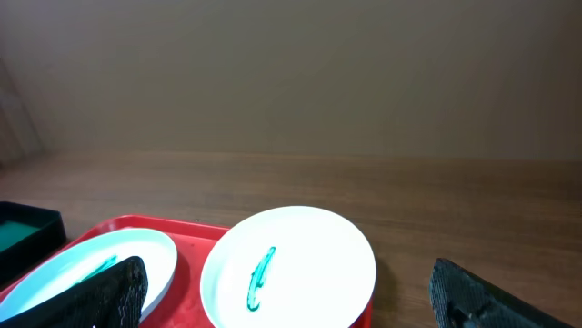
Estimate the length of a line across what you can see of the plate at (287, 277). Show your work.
Physical size ≈ 18.4 cm
Edge pixels: (202, 267), (374, 265)
Size in the image = √((374 − 202)² + (267 − 265)²) = 172 px
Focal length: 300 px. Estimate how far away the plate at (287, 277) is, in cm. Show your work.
Depth = focal length × physical size / size in the image = 300 × 18.4 / 172 = 32.1 cm
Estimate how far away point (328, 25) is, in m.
0.533
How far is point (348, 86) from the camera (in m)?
0.570
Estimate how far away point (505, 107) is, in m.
0.510
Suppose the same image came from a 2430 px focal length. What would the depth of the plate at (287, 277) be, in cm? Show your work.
Depth = focal length × physical size / size in the image = 2430 × 18.4 / 172 = 260.0 cm
